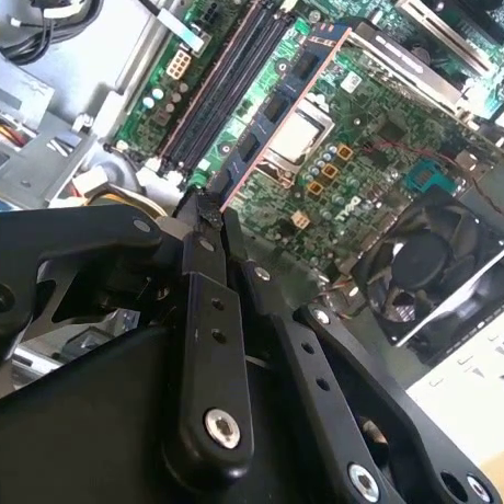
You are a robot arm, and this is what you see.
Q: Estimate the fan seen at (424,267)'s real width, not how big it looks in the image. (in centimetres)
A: 9.2
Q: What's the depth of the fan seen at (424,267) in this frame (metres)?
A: 0.289
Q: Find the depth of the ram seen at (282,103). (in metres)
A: 0.160
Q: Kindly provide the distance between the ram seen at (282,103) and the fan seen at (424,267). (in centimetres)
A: 19.1
